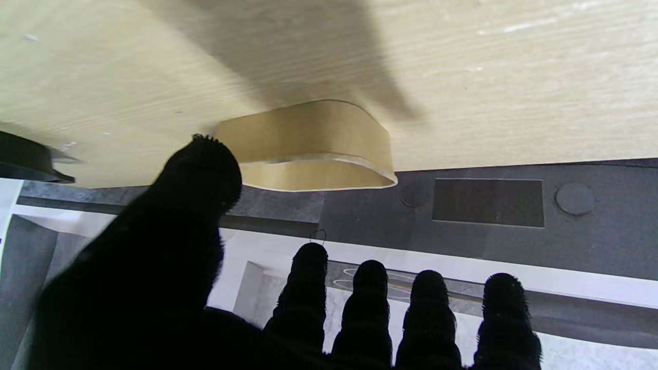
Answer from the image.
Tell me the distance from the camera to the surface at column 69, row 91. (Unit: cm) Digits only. 19.8
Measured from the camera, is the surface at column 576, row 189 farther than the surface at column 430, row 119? yes
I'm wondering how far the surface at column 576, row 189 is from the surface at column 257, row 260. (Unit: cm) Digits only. 42.3
